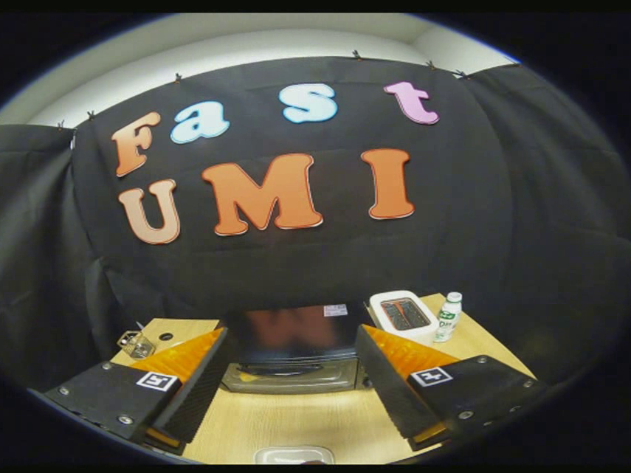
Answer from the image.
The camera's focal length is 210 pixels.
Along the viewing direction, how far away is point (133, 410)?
Its depth is about 26 mm.
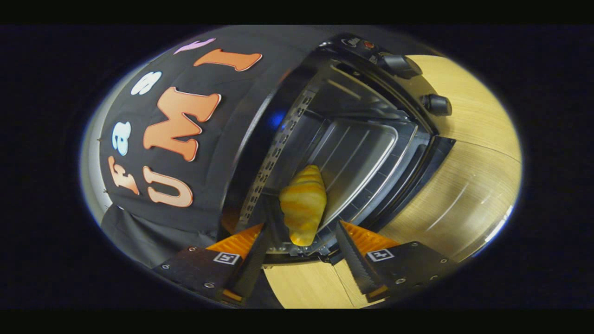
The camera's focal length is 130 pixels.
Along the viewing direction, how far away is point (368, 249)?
Its depth is about 78 mm.
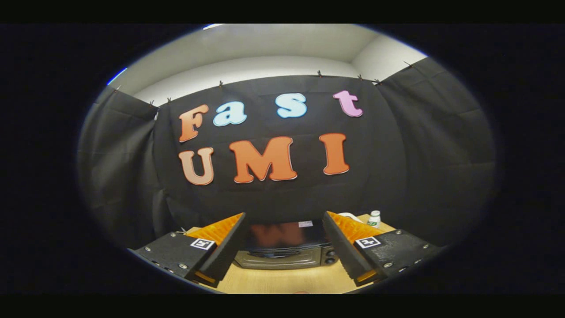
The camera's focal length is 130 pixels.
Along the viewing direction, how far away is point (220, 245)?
Its depth is about 85 mm.
